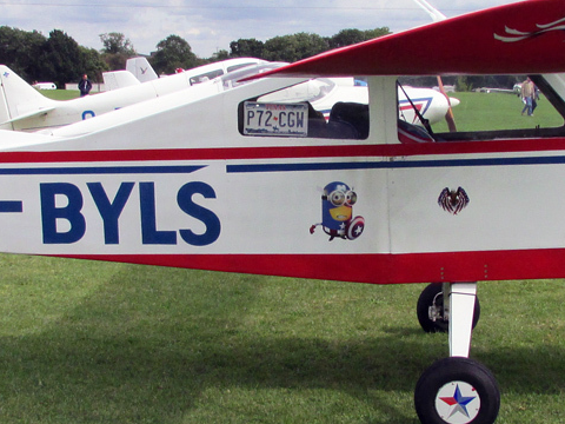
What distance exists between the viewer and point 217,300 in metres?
7.20

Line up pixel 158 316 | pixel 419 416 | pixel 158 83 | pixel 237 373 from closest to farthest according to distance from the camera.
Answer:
pixel 419 416 < pixel 237 373 < pixel 158 316 < pixel 158 83

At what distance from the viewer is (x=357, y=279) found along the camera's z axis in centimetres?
489

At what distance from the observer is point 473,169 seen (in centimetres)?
466

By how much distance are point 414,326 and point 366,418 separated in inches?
75.7

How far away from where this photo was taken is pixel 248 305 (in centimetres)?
706

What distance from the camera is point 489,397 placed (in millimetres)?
4381

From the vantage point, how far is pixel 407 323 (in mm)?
6551

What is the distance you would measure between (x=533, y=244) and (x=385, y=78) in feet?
3.97

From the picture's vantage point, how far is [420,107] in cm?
504

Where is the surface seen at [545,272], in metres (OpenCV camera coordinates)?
(1.43, 0.32, 4.77)

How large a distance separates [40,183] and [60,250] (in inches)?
15.7

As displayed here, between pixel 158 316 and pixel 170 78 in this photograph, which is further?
pixel 170 78

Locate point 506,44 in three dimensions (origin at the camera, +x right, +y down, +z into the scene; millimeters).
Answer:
(1015, -762, 3897)

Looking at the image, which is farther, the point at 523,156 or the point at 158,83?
the point at 158,83

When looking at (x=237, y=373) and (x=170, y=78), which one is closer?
(x=237, y=373)

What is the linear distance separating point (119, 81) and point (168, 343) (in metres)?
20.1

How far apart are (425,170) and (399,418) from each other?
1309 millimetres

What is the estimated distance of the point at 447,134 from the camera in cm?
471

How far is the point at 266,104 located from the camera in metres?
4.77

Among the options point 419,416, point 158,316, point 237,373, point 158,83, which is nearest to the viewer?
point 419,416

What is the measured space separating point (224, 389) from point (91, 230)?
119 centimetres

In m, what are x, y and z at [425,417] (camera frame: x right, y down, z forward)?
(0.71, 1.01, 4.41)
